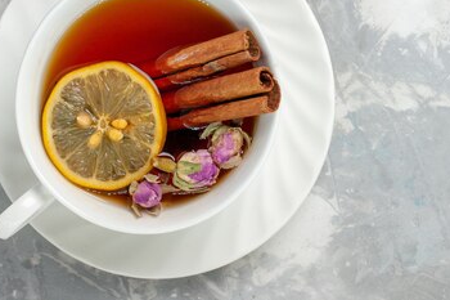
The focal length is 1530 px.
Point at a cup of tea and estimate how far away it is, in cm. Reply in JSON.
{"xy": [174, 90], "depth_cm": 65.0}
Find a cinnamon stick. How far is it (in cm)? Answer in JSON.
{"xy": [199, 53], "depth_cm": 63.6}
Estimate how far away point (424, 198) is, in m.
0.705
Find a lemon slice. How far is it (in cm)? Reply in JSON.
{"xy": [103, 125], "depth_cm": 62.8}
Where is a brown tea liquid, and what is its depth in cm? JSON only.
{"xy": [142, 43], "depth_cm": 65.4}
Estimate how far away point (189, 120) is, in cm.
64.2
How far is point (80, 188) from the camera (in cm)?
62.2
